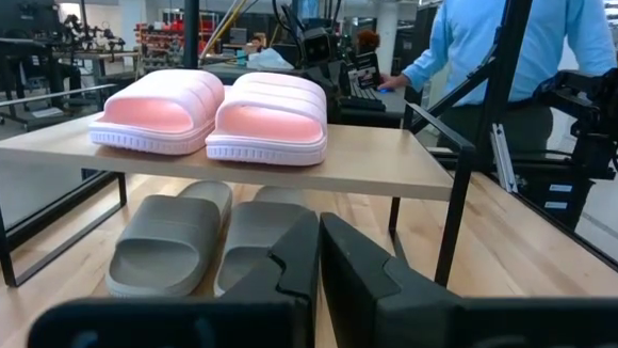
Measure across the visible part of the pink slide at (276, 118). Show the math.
True size ≈ 9.6 cm
Opposite edges: (217, 114), (326, 123)
Size in pixels = √((326 − 217)² + (123 − 114)²) = 109 px
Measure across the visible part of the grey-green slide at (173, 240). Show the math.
True size ≈ 9.6 cm
Opposite edges: (130, 223), (210, 256)
Size in pixels = √((210 − 130)² + (256 − 223)²) = 87 px
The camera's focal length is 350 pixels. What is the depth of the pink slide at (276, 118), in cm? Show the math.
Depth = focal length × true size / size in pixels = 350 × 9.6 / 109 = 30.8 cm
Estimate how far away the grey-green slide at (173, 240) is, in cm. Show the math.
Depth = focal length × true size / size in pixels = 350 × 9.6 / 87 = 38.6 cm
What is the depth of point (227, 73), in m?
1.05
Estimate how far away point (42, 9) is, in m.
3.19
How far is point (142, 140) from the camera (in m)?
0.31
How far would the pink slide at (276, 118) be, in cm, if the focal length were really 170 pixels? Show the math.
Depth = focal length × true size / size in pixels = 170 × 9.6 / 109 = 15.0 cm
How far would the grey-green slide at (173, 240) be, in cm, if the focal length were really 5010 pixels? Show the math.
Depth = focal length × true size / size in pixels = 5010 × 9.6 / 87 = 552.8 cm
